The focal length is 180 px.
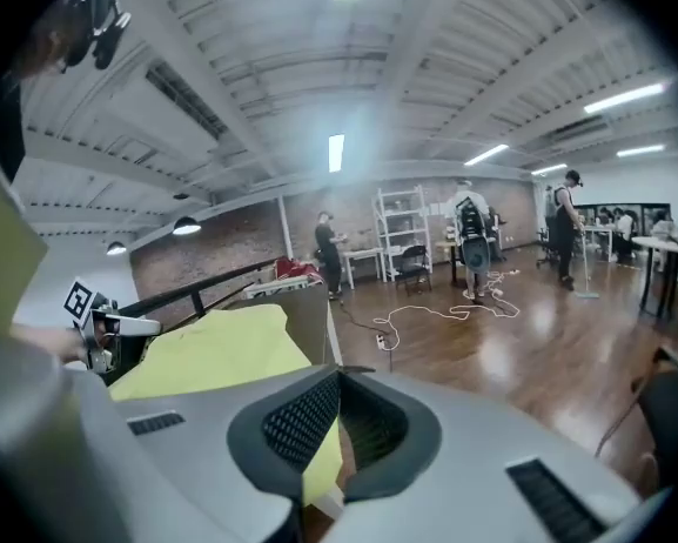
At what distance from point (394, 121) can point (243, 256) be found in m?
4.296

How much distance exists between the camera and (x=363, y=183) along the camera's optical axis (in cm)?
399.9

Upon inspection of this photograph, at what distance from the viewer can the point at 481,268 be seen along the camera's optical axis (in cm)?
183.9

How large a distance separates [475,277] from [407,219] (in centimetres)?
235.6

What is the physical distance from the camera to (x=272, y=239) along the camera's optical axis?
4.069 meters

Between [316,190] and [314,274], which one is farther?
[316,190]

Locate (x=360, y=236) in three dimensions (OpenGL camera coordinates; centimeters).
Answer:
(50.3, 82.9, -417.3)

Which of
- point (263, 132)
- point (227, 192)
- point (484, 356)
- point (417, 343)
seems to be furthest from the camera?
point (227, 192)

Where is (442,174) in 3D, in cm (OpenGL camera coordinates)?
(268.6, 254.1, -393.7)

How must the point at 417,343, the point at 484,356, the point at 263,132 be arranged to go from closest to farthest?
the point at 484,356, the point at 417,343, the point at 263,132

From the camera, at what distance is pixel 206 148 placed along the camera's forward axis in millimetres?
1737

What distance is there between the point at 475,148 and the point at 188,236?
25.129ft

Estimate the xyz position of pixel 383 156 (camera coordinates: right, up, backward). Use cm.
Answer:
(106.3, 274.0, -377.3)

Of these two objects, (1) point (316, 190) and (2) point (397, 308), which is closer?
(2) point (397, 308)

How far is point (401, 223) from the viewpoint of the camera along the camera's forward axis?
4004mm

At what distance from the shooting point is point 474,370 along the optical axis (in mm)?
993

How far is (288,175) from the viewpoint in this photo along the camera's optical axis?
3415 millimetres

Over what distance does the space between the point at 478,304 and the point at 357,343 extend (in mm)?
1590

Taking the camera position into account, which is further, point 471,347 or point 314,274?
point 314,274

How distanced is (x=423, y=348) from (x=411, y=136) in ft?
11.753

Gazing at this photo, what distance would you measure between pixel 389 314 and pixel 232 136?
346.8cm

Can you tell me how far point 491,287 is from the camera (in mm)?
2194

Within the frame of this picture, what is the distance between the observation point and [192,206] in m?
3.787
